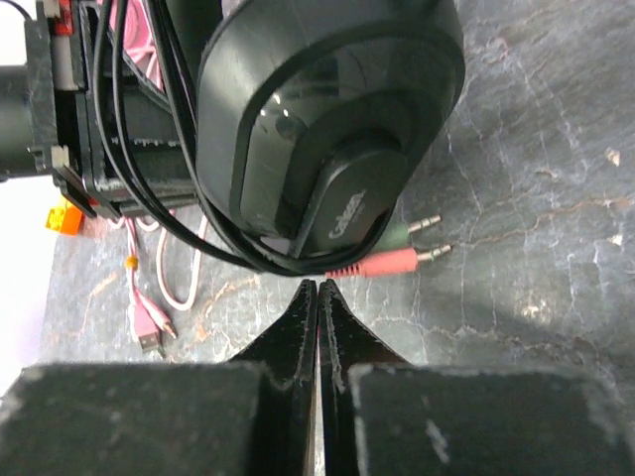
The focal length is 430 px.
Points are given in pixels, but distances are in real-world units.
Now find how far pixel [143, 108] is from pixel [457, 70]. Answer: 164 millimeters
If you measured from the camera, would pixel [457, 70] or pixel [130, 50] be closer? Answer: Pixel [457, 70]
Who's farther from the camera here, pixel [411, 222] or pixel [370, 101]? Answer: Pixel [411, 222]
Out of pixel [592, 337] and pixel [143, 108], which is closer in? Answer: Pixel [592, 337]
